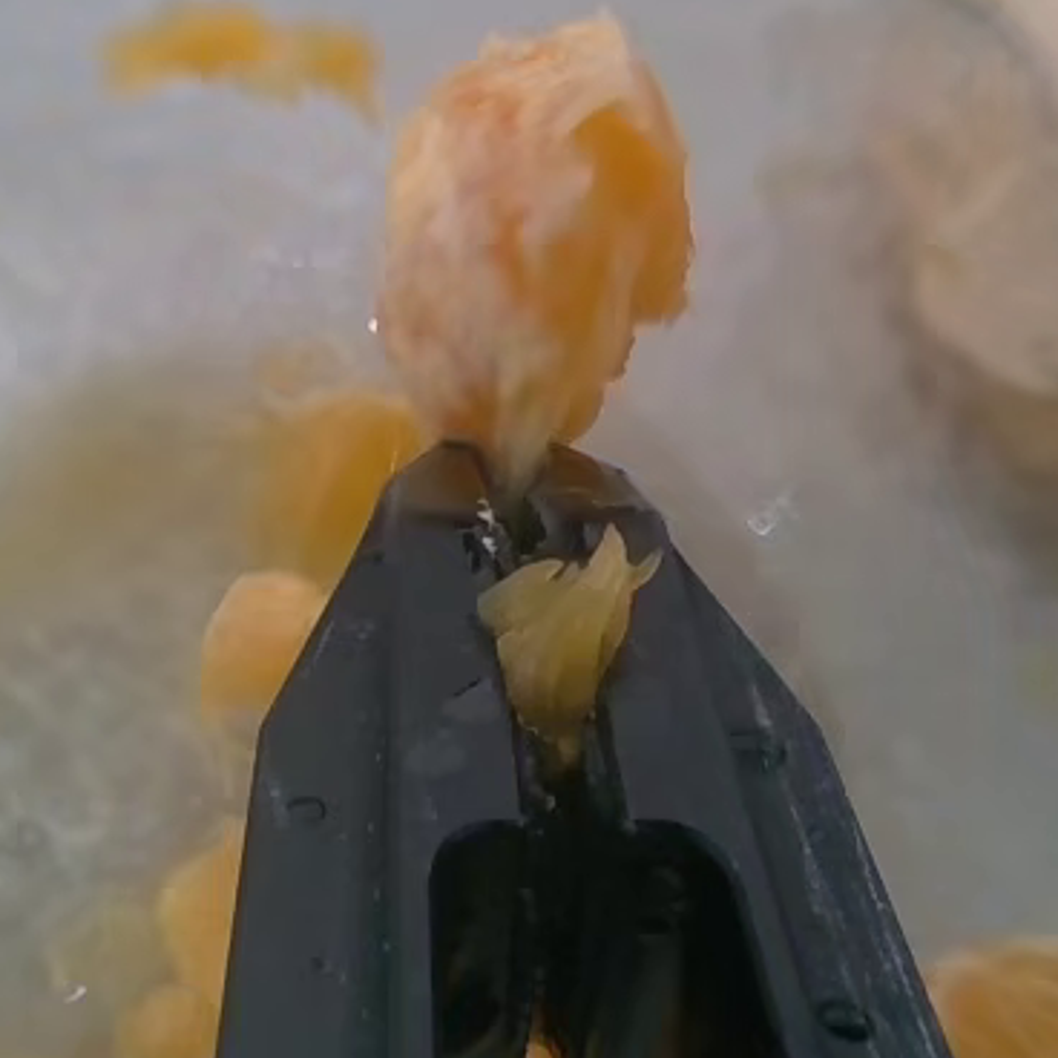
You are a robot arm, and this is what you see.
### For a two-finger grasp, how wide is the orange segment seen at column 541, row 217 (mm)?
33 mm

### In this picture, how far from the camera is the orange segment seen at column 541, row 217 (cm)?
8.7 cm

